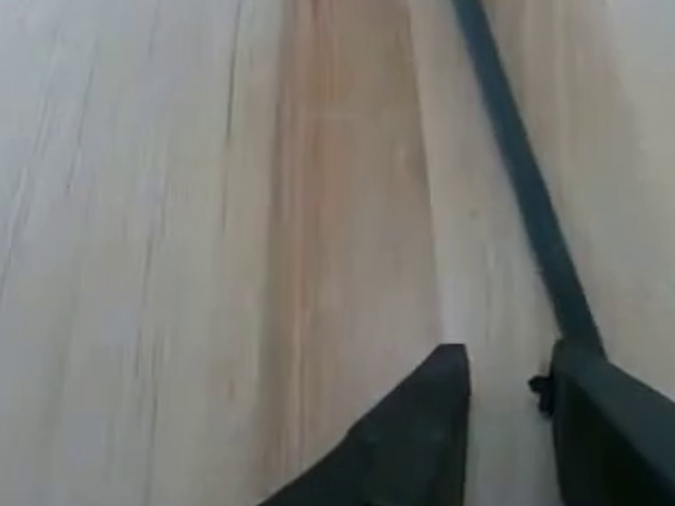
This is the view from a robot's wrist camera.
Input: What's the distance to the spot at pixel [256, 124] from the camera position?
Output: 5.6 in
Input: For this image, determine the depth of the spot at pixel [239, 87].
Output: 5.8 in
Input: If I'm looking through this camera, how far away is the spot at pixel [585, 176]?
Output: 4.8 in
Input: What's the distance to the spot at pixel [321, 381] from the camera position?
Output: 4.4 in
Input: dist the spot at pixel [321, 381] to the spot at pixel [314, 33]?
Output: 3.0 in
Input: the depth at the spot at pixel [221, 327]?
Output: 4.7 in
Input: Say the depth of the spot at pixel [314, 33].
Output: 5.9 in
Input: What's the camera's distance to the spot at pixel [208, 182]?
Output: 5.4 in
